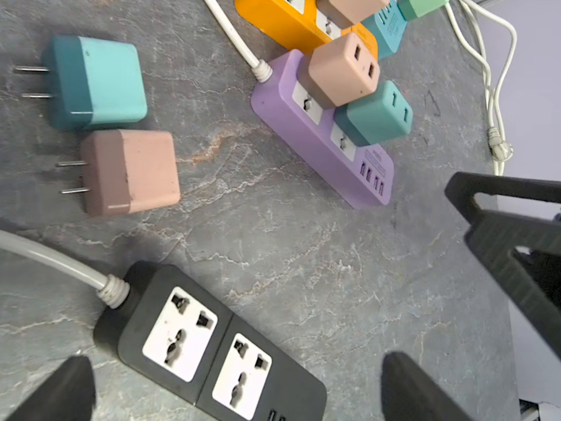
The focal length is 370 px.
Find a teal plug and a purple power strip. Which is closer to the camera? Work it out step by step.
Teal plug: at (377, 118), depth ≈ 28.1 cm
Purple power strip: at (355, 168), depth ≈ 31.1 cm
Depths: 28.1 < 31.1
Closer: teal plug
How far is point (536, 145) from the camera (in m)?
0.636
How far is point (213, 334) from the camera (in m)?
0.204
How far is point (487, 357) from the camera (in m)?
0.505
